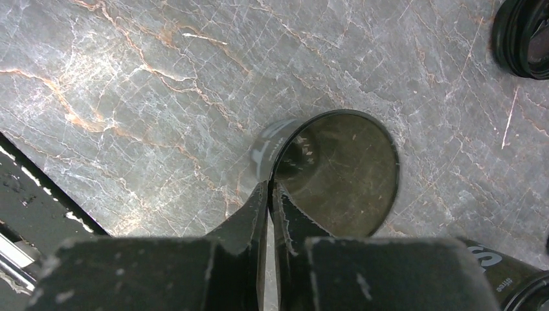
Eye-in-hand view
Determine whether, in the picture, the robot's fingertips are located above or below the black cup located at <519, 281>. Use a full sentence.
In the picture, the robot's fingertips are above the black cup located at <519, 281>.
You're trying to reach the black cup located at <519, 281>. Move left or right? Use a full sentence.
To line up with the black cup located at <519, 281>, the gripper must shift right.
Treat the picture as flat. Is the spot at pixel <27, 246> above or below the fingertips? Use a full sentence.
In the picture, the spot at pixel <27, 246> is below the fingertips.
